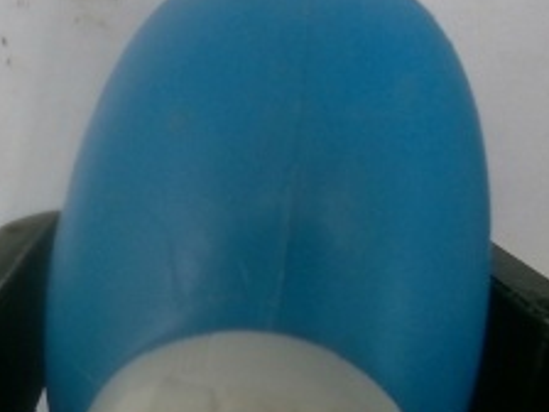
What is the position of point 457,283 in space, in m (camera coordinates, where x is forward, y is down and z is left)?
(0.078, 0.011, -0.025)

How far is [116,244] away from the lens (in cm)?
6.9

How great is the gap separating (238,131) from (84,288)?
3.0 cm

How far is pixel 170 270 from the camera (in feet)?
0.219

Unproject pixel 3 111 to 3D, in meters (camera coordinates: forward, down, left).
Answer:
(0.205, -0.040, 0.112)

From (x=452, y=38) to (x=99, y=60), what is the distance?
5.14 inches

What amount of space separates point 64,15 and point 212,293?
0.172 meters

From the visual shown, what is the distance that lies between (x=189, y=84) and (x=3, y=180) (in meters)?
0.175

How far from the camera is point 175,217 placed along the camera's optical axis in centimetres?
6.8

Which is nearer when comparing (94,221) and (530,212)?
(94,221)

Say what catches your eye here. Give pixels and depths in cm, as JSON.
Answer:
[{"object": "bottle", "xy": [285, 204], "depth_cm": 6.9}]

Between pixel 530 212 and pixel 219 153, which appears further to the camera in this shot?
pixel 530 212

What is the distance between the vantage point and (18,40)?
0.649 feet

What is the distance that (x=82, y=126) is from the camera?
208 millimetres

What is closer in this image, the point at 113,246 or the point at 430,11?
the point at 113,246

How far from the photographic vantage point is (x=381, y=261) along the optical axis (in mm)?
72

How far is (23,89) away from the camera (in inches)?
8.00

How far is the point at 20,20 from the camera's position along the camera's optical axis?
0.196 metres
